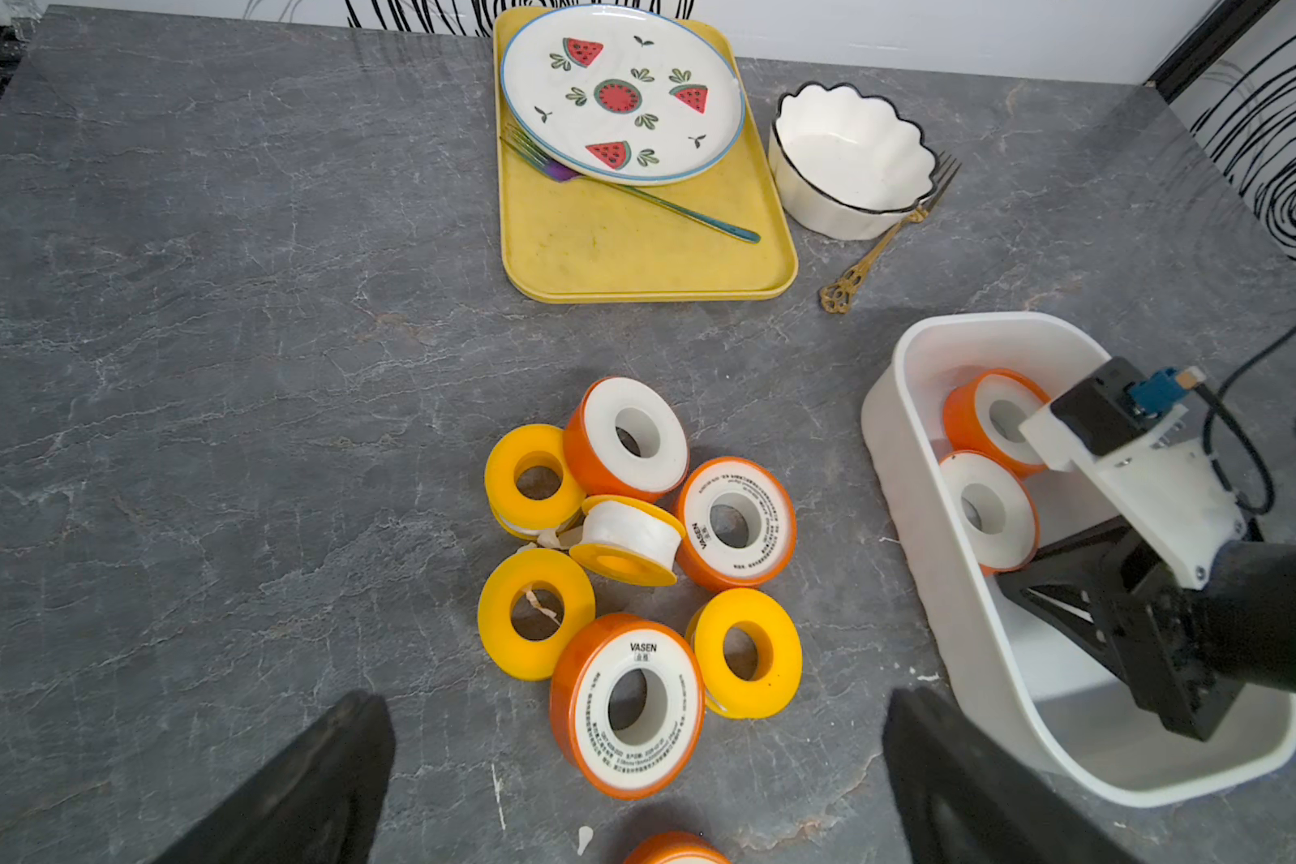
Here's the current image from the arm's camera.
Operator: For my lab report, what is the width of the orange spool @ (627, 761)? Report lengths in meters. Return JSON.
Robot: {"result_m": 0.074}
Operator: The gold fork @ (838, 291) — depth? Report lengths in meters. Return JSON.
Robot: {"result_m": 0.424}
